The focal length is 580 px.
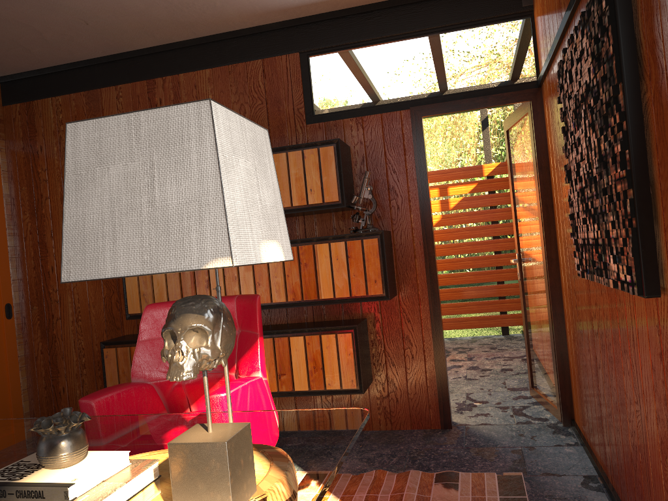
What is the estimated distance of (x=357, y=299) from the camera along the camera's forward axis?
326 centimetres

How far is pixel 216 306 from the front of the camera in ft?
3.57

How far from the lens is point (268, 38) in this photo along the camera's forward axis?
365cm

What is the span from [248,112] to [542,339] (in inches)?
92.2

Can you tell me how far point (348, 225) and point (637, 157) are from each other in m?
2.19

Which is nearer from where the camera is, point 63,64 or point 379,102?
point 379,102

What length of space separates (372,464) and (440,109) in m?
2.03

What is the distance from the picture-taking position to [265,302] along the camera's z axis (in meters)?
3.35

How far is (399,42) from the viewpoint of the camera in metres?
3.49

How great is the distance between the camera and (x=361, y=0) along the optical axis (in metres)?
3.43

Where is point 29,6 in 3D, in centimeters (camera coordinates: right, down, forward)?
(-164, -131, 311)

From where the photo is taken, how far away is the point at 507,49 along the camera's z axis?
3347mm

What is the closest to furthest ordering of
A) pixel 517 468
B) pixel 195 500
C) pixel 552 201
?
pixel 195 500 → pixel 517 468 → pixel 552 201

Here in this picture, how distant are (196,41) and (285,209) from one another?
1.33 meters

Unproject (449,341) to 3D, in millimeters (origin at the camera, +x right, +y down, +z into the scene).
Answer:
(1298, 1020, 6484)

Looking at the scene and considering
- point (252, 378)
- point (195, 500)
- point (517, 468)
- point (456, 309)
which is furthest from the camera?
point (456, 309)

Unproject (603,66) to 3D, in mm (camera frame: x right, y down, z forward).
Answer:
(744, -507, 1596)

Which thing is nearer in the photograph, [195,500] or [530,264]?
[195,500]

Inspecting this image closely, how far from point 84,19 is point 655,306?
326 cm

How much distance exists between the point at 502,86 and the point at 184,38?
203cm

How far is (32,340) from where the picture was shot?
410cm

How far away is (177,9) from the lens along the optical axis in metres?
3.31
